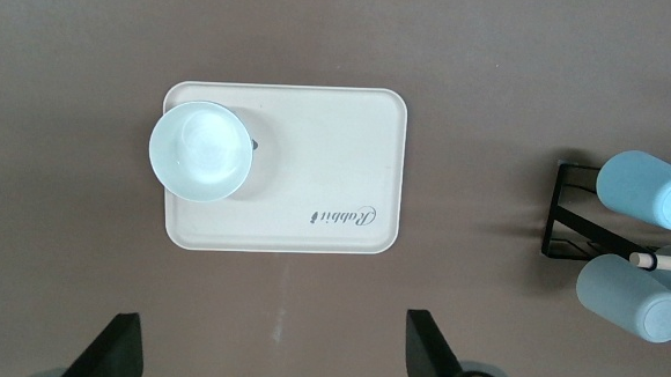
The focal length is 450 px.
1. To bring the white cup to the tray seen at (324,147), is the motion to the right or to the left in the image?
right
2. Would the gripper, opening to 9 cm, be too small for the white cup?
yes
